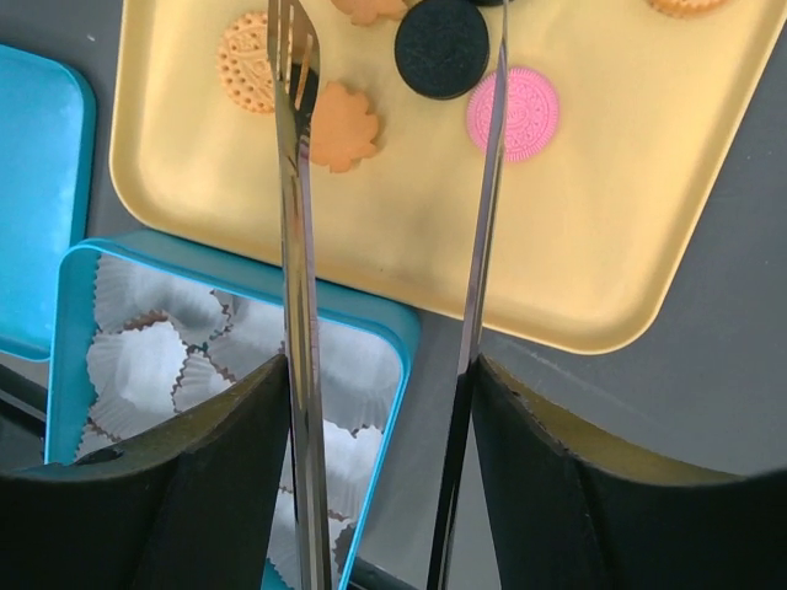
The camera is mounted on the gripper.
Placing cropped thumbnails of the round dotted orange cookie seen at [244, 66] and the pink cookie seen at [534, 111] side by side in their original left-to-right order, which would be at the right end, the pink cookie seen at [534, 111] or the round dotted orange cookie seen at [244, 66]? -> the pink cookie
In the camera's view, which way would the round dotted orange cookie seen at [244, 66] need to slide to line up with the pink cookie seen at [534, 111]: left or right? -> right
